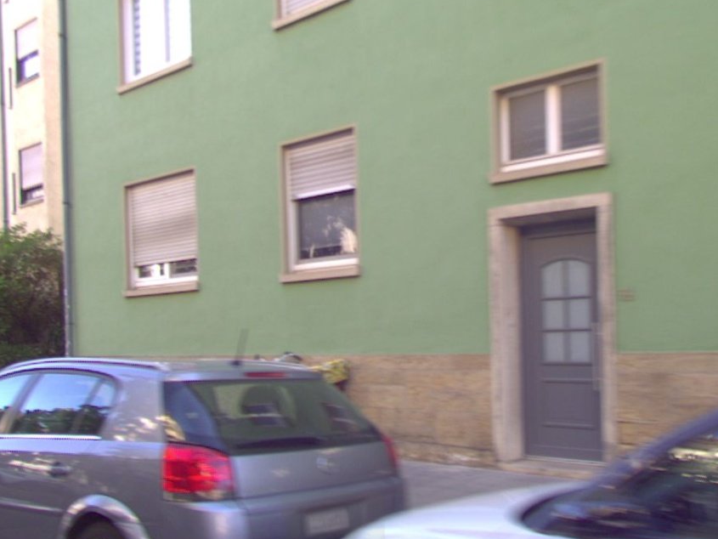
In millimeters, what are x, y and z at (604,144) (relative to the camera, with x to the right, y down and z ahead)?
(2162, -1059, 7363)

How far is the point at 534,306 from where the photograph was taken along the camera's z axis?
7982 millimetres

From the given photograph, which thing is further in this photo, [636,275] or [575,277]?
[575,277]

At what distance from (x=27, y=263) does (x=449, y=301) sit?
11172 millimetres

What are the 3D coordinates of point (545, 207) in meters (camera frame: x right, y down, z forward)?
(1.70, -0.55, 7.61)

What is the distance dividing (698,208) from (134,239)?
881cm

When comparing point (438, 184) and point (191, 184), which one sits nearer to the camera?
point (438, 184)

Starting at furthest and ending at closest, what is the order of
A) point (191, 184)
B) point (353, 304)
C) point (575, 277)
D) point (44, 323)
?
point (44, 323)
point (191, 184)
point (353, 304)
point (575, 277)

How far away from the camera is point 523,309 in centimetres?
802

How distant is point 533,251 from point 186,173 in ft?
19.0

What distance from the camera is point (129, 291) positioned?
12.9 metres

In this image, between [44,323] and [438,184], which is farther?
[44,323]

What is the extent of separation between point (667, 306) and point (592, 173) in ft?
4.36

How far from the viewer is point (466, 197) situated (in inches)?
326

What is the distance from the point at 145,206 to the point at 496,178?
655 cm

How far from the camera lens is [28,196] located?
20.6 m

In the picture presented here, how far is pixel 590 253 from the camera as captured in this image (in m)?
7.56

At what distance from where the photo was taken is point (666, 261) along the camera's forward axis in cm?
674

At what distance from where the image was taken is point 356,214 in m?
9.72

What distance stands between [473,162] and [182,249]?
5.33 m

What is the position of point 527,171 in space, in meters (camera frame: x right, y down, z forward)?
(1.55, -0.87, 7.74)

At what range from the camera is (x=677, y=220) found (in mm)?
6703

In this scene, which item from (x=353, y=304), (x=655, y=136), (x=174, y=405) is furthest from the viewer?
(x=353, y=304)
